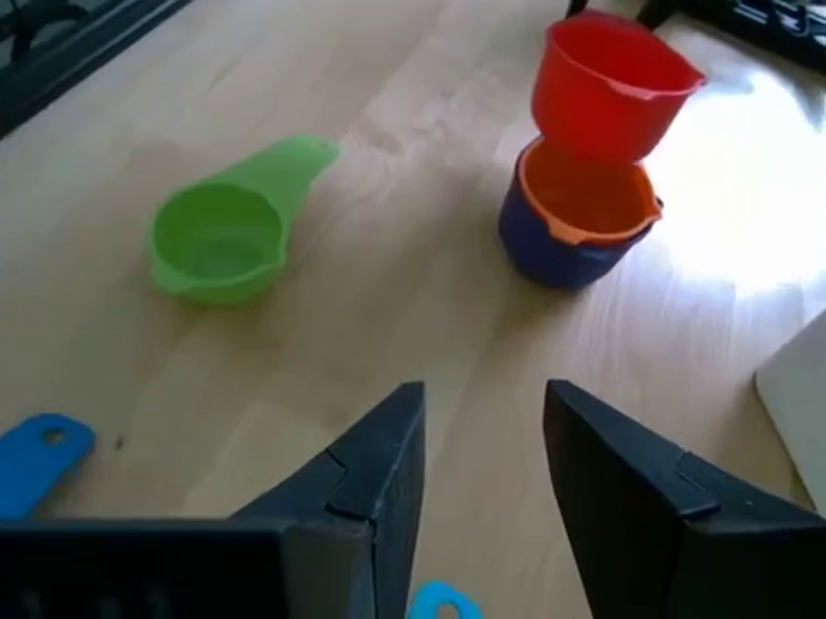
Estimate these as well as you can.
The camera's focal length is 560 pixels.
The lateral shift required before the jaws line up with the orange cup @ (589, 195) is 7.6 centimeters to the right.
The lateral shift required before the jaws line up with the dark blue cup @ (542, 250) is 5.0 centimeters to the right.
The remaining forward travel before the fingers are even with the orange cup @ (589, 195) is 22.2 centimeters.
